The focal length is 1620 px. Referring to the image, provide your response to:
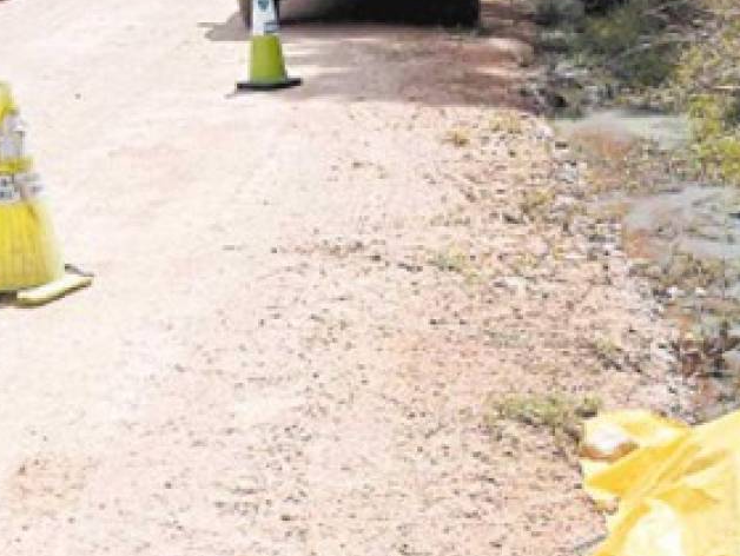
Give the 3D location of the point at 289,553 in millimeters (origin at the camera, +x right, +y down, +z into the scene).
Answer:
(-215, 734, 4338)

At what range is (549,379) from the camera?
5696 mm

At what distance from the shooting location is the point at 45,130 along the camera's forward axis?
9679 millimetres

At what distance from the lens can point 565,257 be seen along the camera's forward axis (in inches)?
286

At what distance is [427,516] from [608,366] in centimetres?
149

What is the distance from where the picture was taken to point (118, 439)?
5.06 m

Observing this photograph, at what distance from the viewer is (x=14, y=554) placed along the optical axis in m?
4.35

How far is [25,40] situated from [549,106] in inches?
204

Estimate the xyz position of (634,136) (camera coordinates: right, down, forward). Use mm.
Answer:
(1613, -866, 9794)

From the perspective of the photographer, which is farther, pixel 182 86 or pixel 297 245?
pixel 182 86

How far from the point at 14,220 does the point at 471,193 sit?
8.43 ft

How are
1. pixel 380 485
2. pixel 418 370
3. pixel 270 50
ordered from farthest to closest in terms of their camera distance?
pixel 270 50, pixel 418 370, pixel 380 485

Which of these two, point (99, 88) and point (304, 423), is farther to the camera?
point (99, 88)

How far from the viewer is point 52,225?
22.1ft

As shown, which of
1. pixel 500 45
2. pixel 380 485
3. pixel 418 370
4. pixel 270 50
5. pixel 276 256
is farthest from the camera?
pixel 500 45

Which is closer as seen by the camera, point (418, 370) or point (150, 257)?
point (418, 370)

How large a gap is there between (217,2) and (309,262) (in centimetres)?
943

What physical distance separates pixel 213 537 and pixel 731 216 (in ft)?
14.0

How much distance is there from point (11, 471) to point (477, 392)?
159 centimetres

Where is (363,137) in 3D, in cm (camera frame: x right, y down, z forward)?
(-4, -82, 943)

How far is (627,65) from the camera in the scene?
11.7m

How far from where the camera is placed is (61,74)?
38.6 ft

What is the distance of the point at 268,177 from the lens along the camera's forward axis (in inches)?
332
